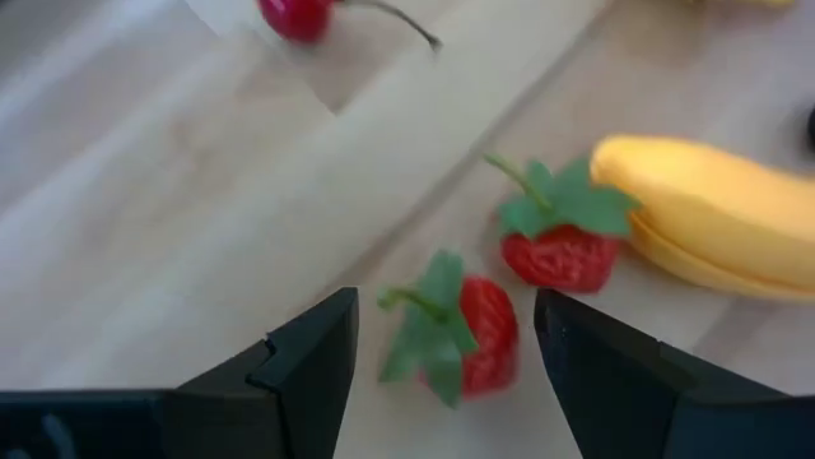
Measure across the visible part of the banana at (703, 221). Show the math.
Actual span ≈ 3.7 cm
Opposite edges: (690, 282), (720, 150)
Span in pixels = √((720 − 690)² + (282 − 150)²) = 135 px
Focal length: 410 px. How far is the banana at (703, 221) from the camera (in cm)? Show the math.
Depth = focal length × actual span ÷ span in pixels = 410 × 3.7 ÷ 135 = 11.2 cm
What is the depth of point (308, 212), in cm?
12.6
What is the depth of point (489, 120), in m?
0.133
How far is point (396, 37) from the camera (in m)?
0.134
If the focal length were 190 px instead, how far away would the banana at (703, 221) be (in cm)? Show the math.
Depth = focal length × actual span ÷ span in pixels = 190 × 3.7 ÷ 135 = 5.2 cm
